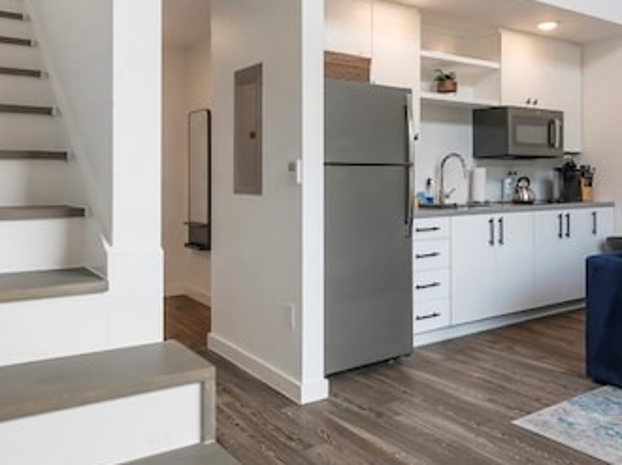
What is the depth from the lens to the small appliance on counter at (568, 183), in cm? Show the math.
Edge pixels: (567, 159), (572, 202)
Real span across the line of sight ~ 40.0 cm
Apparent span = sqrt((572 - 567)**2 + (202 - 159)**2) = 43 px
Focal length ~ 590 px
Distance from the camera = focal length * real span / apparent span = 590 * 40.0 / 43 = 548.8 cm
